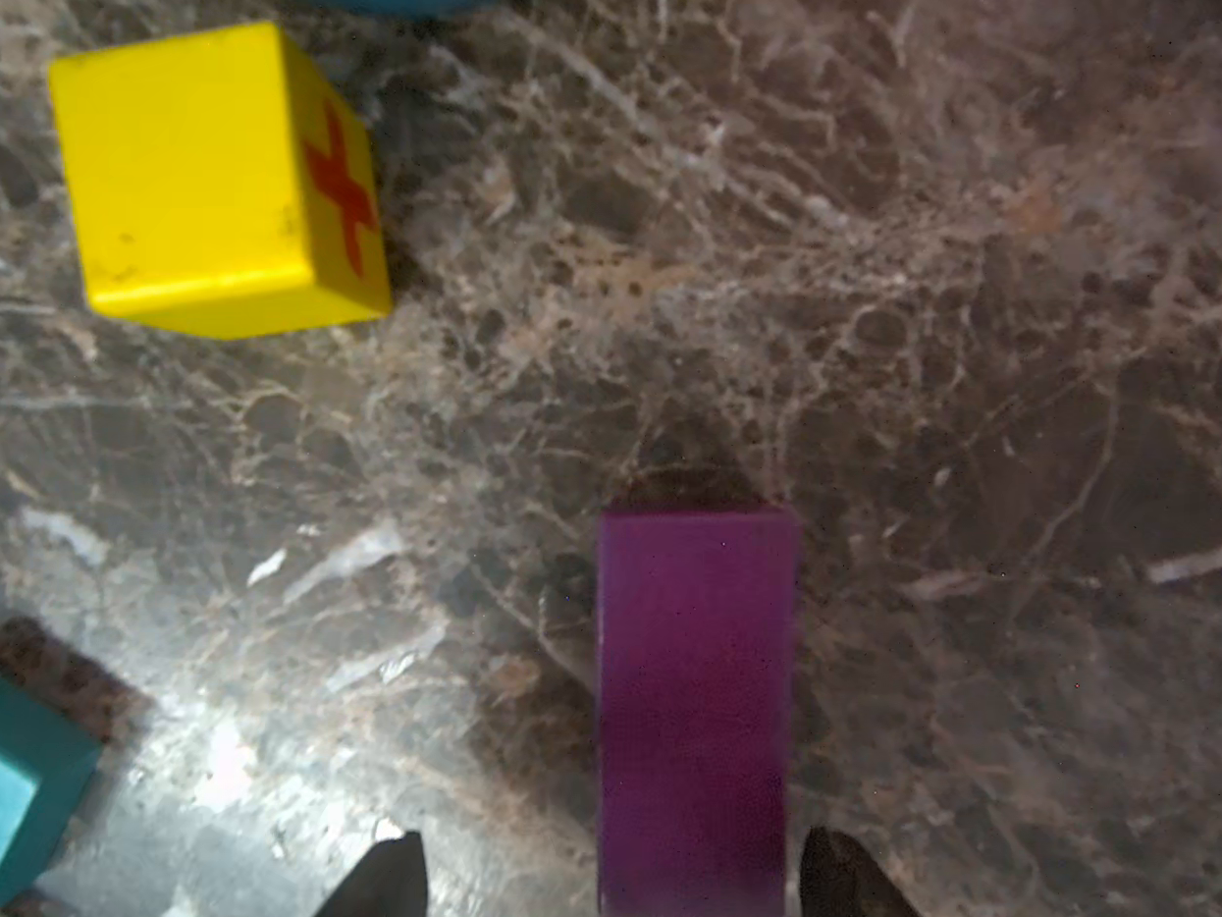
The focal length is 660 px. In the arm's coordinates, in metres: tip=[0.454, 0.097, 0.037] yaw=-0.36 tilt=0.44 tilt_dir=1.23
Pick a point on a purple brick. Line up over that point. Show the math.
Purple brick: at (692, 570)
Spot straight below the gripper: (606, 854)
Offset right in the image ≈ 0.013 m
Offset up in the image ≈ 0.040 m
Image right, in the arm's axes = (cos(yaw), sin(yaw)) = (cos(-0.36), sin(-0.36)) = (0.936, -0.352)
Image up, in the arm's axes = (-sin(yaw), cos(yaw)) = (0.352, 0.936)
Move = offset right × image right + offset up × image up = 0.013 × (0.936, -0.352) + 0.040 × (0.352, 0.936) = (0.026, 0.033) m
New position = tip + move = (0.454, 0.097) + (0.026, 0.033) = (0.480, 0.130) m
Length of the move = √(0.026² + 0.033²) = 0.042 m
Lined up before the move (within 0.02 m)? 0.042 ≥ 0.02, so no
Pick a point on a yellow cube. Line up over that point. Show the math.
Yellow cube: at (214, 145)
Spot straight below the gripper: (606, 854)
Offset right in the image ≈ -0.046 m
Offset up in the image ≈ 0.089 m
Image right, in the arm's axes = (cos(yaw), sin(yaw)) = (cos(-0.36), sin(-0.36)) = (0.936, -0.352)
Image up, in the arm's axes = (-sin(yaw), cos(yaw)) = (0.352, 0.936)
Move = offset right × image right + offset up × image up = -0.046 × (0.936, -0.352) + 0.089 × (0.352, 0.936) = (-0.012, 0.099) m
New position = tip + move = (0.454, 0.097) + (-0.012, 0.099) = (0.442, 0.196) m
Length of the move = √((-0.012)² + 0.099²) = 0.100 m
Lined up before the move (within 0.02 m)? 0.100 ≥ 0.02, so no
